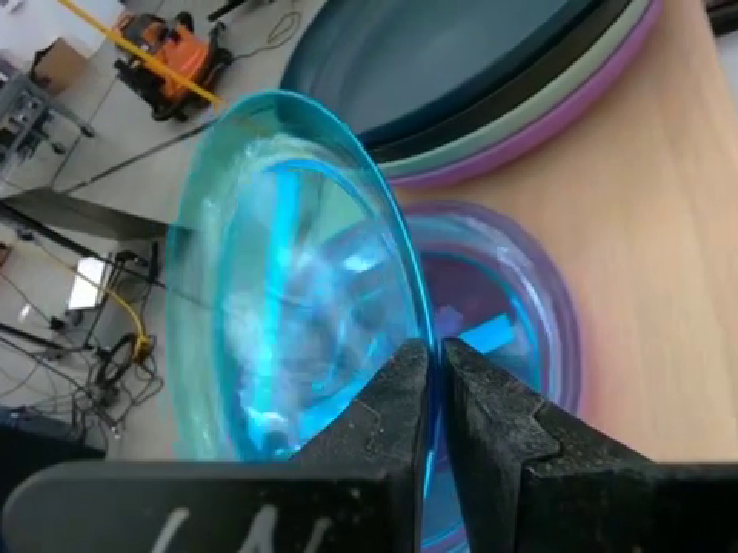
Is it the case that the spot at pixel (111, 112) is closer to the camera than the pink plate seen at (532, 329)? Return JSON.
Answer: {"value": false}
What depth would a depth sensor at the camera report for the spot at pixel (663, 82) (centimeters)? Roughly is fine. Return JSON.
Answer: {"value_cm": 18}
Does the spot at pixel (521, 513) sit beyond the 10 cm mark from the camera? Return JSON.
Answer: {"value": false}
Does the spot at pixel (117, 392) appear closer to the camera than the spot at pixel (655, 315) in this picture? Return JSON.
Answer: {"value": false}
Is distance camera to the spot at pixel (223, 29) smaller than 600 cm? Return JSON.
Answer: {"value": true}
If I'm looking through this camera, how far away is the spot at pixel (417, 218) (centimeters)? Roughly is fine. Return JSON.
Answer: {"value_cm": 20}
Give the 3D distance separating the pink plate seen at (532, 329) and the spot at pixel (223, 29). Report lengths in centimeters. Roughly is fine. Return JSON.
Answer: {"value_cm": 405}
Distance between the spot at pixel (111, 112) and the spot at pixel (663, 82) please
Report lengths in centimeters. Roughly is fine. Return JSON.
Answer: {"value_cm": 487}
